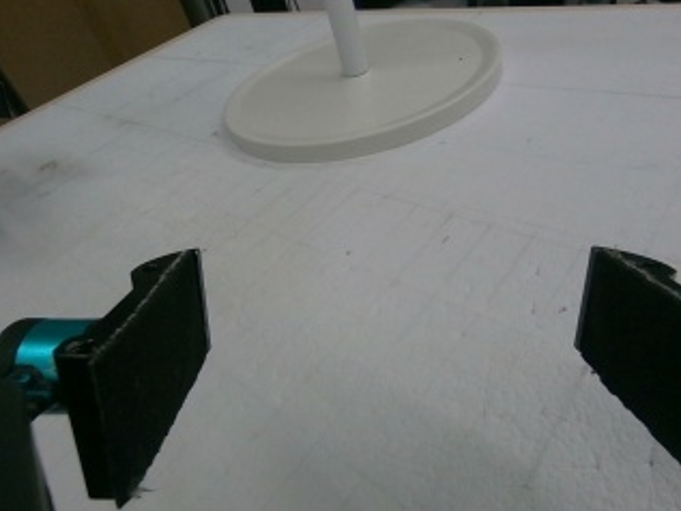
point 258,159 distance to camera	0.309m
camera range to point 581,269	0.177m
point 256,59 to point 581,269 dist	0.404m
